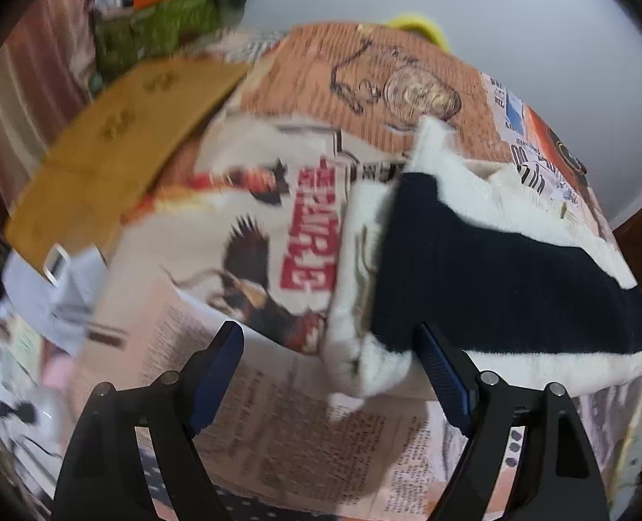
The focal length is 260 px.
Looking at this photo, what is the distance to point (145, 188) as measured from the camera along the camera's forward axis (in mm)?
258

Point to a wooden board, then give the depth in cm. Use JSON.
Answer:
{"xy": [116, 153], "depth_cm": 26.8}

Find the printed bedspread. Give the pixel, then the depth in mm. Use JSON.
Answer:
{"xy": [252, 429], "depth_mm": 120}

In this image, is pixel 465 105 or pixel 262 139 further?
pixel 465 105

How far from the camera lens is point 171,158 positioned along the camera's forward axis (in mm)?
297

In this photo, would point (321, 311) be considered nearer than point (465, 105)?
Yes

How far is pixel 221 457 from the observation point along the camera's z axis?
4.32 inches

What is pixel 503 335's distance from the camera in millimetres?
128

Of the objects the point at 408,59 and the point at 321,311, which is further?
the point at 408,59

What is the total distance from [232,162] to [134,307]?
0.159 meters

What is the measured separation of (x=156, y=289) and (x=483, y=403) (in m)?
0.174

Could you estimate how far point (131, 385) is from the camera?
114 millimetres

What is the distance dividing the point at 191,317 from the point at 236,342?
0.162 feet

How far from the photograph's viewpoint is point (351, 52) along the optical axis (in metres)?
0.348

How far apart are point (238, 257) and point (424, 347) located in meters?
0.120

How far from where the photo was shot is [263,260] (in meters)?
0.164

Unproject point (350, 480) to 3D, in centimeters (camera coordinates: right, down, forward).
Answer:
(1.6, 12.8, 11.1)

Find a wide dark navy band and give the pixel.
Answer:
(490, 276)

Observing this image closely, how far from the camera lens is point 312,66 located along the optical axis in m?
0.334

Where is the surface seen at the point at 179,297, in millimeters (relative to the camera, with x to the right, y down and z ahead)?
(-85, 22, 139)
